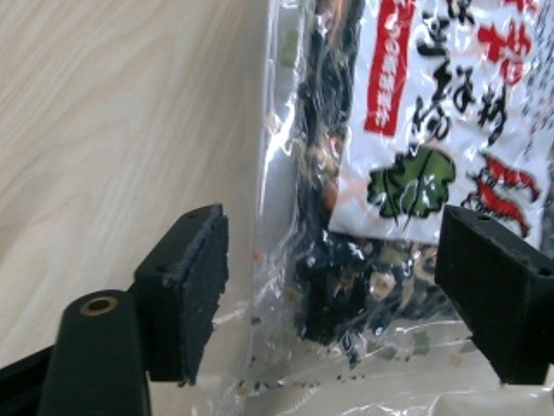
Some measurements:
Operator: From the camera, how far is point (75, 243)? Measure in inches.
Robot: 6.0
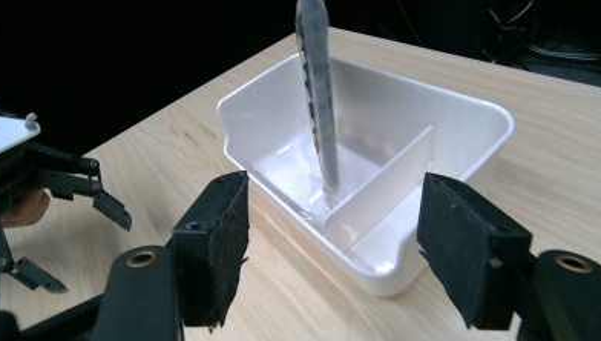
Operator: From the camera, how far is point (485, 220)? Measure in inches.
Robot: 2.8
